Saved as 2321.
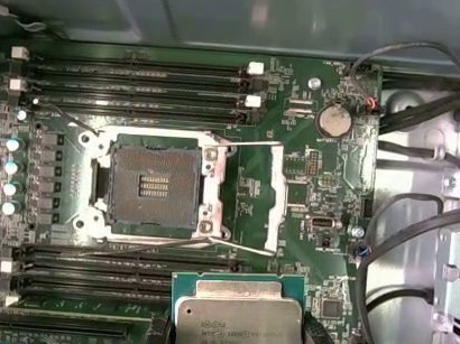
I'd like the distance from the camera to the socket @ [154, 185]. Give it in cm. 29 cm
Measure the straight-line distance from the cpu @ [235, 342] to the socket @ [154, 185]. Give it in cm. 16 cm
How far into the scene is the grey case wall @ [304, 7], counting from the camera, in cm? 22 cm
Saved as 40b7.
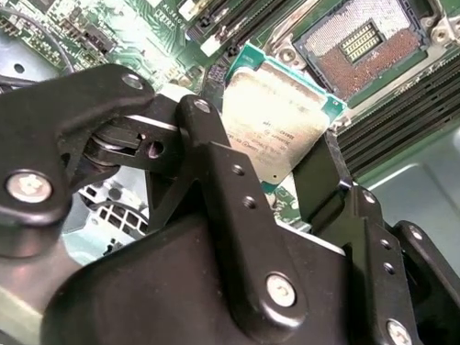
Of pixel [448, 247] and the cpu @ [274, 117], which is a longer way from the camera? Pixel [448, 247]
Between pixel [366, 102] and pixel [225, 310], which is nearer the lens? Pixel [225, 310]
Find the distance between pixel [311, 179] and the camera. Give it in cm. 15 cm
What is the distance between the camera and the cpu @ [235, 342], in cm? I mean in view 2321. 15 cm
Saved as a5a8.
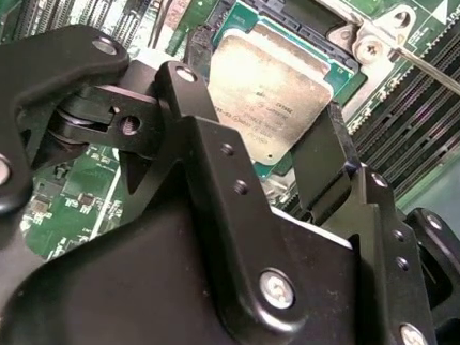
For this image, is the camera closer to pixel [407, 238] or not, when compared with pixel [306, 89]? Yes
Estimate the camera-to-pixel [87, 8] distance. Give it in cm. 13 cm
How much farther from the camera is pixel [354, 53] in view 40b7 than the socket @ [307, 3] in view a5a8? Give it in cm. 8 cm
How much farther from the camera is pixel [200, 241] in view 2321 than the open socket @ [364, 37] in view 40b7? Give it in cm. 8 cm
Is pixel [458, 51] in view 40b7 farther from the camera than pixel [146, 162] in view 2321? No
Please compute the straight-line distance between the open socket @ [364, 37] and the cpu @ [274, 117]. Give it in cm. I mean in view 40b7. 10 cm
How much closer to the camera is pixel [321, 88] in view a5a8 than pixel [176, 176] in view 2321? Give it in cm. 14 cm
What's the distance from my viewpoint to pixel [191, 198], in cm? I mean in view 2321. 29 cm
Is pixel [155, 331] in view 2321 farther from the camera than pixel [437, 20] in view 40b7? No
